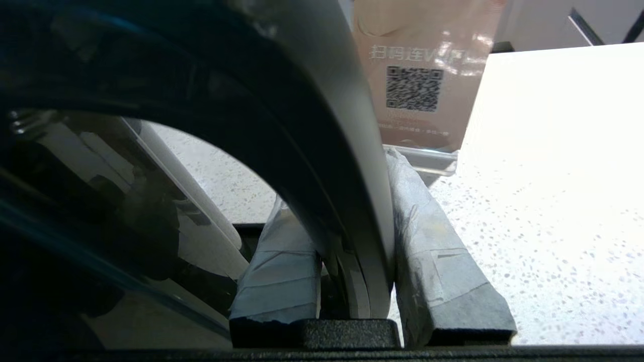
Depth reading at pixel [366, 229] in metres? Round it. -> 0.07 metres
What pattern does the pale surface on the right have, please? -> Small dark speckles
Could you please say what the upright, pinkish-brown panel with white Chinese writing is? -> It is a sign for connecting to WiFi by scanning a code.
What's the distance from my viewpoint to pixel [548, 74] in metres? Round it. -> 0.38 metres
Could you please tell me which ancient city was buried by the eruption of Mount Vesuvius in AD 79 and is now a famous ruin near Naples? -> Pompeii
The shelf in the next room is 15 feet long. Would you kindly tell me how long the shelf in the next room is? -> 15 feet
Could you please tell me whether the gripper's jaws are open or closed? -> At least partly open
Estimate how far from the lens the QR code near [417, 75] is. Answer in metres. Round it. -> 0.26 metres
